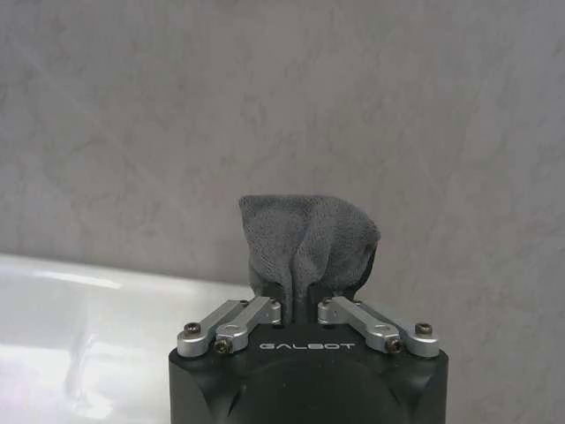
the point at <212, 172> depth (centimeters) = 31
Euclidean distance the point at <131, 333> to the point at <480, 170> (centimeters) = 37
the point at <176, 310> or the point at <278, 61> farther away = point at <176, 310>
